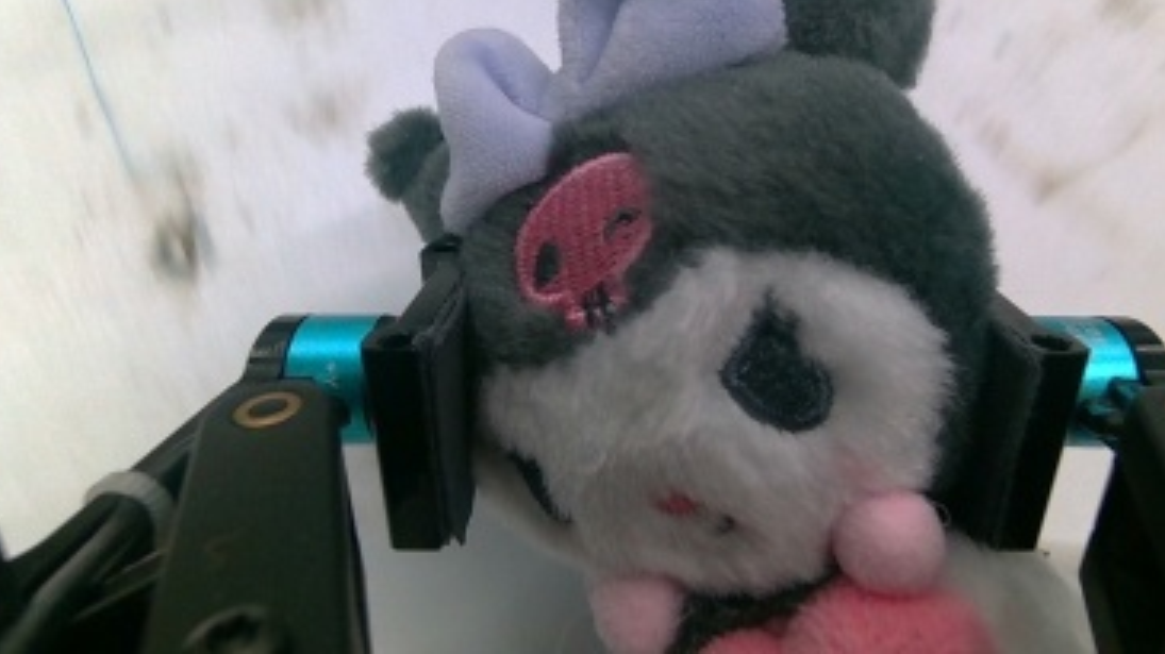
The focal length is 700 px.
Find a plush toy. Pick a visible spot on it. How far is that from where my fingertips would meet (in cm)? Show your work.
Where the fingertips would meet: pixel (688, 317), depth ~ 11.4 cm
Plush toy: pixel (706, 199), depth ~ 7.7 cm
Forward = object depth - fingertip depth = 7.7 - 11.4 = -3.7 cm
Right of the fingertips ~ -0.1 cm
Down from the fingertips ~ -1.5 cm
Straight-line distance = sqrt(forward**2 + right**2 + down**2) = sqrt((-3.7)**2 + (-0.1)**2 + (-1.5)**2) = 4.0 cm
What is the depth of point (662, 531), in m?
0.079
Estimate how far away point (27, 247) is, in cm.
14.8
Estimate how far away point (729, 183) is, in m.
0.076
